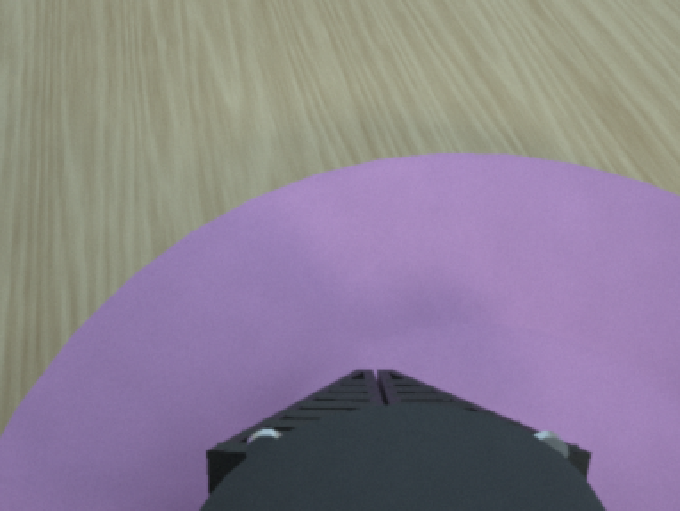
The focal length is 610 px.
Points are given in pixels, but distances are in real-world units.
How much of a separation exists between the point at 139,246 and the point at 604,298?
11.8 centimetres

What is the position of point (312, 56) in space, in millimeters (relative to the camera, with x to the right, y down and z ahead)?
(-10, -69, 212)

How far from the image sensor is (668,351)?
0.135 metres

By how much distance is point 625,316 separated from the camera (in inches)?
5.47

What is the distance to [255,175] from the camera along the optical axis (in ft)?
0.586

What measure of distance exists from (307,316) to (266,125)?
77mm

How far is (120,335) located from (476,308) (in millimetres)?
80

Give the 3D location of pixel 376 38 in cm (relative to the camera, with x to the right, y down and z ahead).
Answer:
(1.3, -7.8, 21.7)

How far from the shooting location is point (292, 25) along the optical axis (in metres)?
0.223

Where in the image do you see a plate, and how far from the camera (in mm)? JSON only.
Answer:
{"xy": [454, 307], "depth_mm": 144}

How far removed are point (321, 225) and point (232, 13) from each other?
12.1cm

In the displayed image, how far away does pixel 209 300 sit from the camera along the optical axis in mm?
136

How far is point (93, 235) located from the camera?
16.6cm

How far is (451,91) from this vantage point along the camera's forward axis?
7.85 inches

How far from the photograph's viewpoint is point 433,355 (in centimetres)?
13.9
